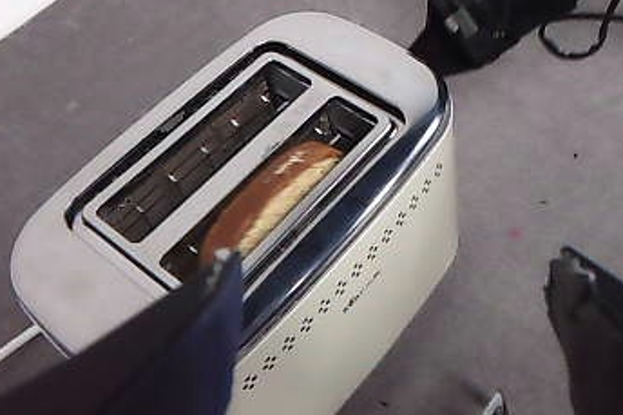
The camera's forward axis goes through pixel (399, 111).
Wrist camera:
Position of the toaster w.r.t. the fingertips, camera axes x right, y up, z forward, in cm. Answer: [-3.0, -5.4, 30.3]
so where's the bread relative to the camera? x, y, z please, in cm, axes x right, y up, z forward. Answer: [-6.1, -3.5, 45.7]
